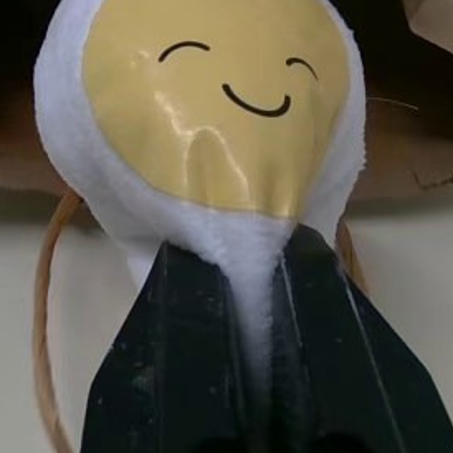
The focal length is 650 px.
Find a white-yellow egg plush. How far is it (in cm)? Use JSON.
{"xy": [214, 96], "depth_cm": 8.6}
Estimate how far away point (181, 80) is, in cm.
8.7
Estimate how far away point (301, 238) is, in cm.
7.9
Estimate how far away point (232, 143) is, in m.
0.084
